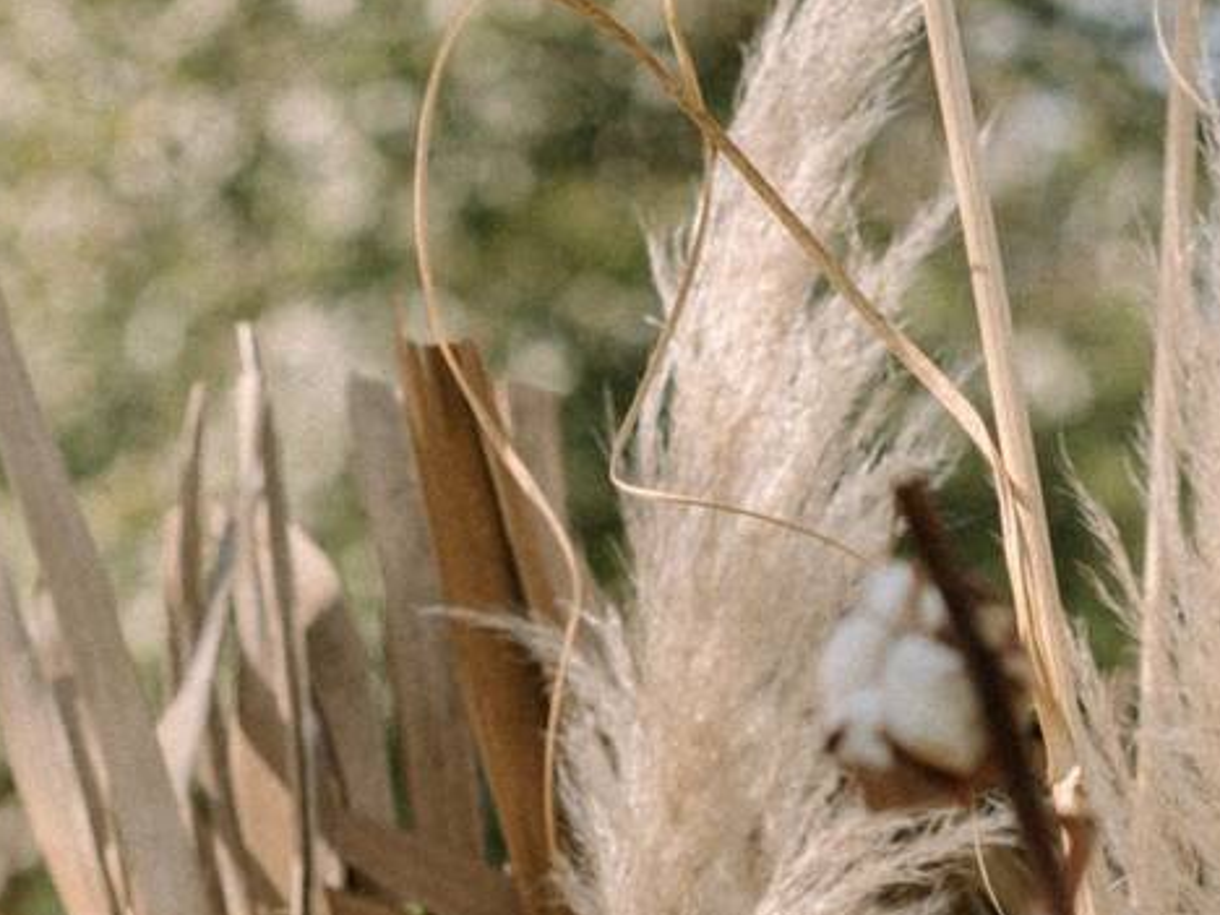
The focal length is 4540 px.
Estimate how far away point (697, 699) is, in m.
1.272
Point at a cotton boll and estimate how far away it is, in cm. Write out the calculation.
Location: (900, 694)
Edge pixels: (877, 569), (921, 801)
Span in the image = √((921 − 877)² + (801 − 569)²) = 236 px
Physical span ≈ 4.8 cm
Distance from the camera = focal length × physical span ÷ span in the image = 4540 × 4.8 ÷ 236 = 92.3 cm
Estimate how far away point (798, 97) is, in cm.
131.6
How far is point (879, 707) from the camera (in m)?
0.921
